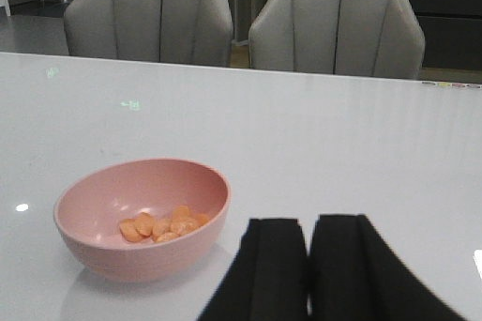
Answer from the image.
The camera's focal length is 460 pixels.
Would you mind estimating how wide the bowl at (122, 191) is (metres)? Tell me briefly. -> Side to side, the width of the bowl at (122, 191) is about 0.128 m.
